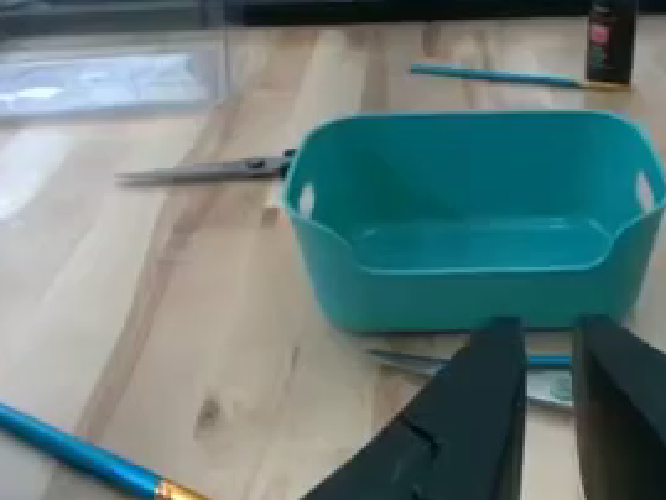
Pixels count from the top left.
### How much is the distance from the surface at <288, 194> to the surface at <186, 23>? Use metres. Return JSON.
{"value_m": 0.262}

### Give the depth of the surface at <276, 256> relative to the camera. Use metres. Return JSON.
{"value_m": 0.401}

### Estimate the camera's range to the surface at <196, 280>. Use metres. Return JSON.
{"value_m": 0.389}

